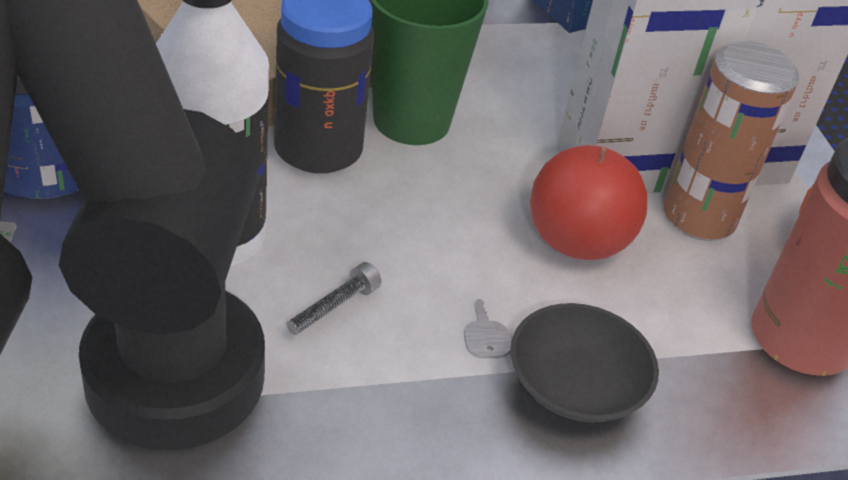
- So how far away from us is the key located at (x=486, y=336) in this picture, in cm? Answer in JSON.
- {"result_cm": 67.7}
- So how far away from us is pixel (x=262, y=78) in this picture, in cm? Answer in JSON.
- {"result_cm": 62.3}
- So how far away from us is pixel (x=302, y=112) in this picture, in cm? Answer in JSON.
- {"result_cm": 73.1}
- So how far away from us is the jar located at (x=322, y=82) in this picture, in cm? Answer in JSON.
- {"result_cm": 71.2}
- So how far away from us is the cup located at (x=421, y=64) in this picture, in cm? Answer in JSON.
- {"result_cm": 74.8}
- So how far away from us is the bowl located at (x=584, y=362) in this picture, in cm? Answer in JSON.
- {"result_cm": 66.9}
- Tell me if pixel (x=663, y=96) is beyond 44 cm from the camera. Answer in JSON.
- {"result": true}
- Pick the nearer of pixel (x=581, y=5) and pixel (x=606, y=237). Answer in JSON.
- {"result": "pixel (x=606, y=237)"}
